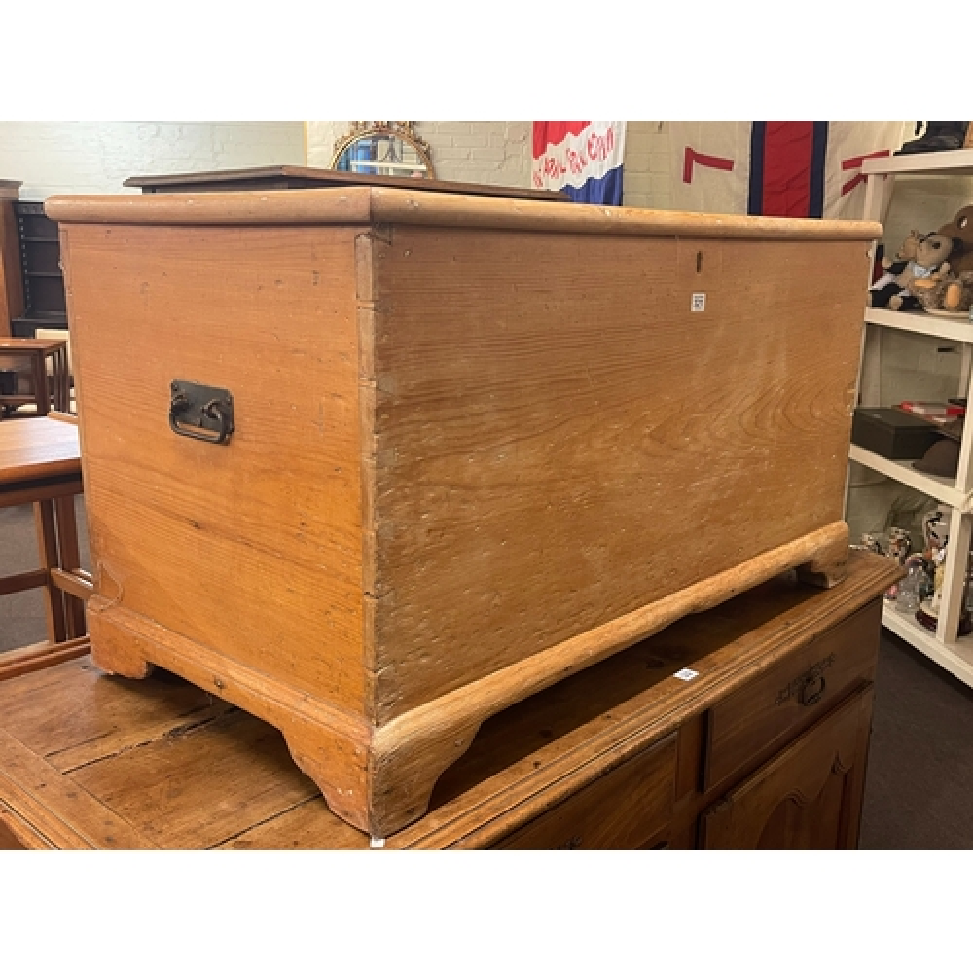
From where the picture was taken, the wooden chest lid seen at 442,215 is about 170 cm away.
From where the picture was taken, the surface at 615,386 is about 200 cm away.
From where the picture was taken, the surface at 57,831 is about 181 cm away.
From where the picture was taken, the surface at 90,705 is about 211 cm away.
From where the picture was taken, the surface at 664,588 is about 219 cm away.
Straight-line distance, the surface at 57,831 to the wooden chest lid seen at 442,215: 86 cm.
